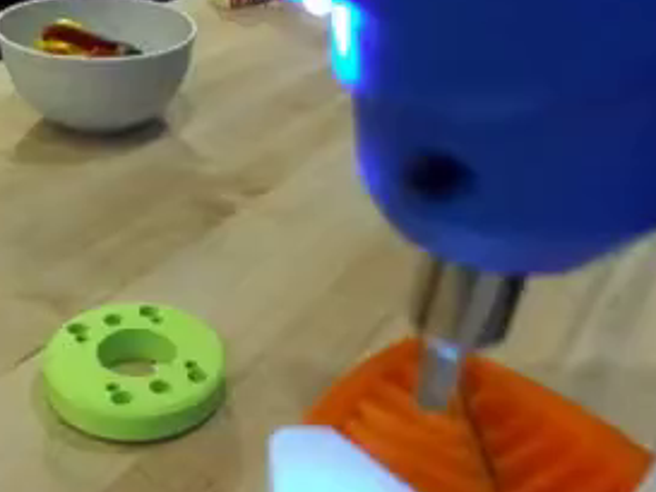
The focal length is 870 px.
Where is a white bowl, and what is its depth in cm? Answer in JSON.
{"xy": [99, 94], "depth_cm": 61.7}
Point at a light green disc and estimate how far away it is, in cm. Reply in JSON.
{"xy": [130, 356], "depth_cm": 44.2}
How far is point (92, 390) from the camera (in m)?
0.401
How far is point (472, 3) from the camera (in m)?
0.067
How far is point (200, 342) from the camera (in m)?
0.435
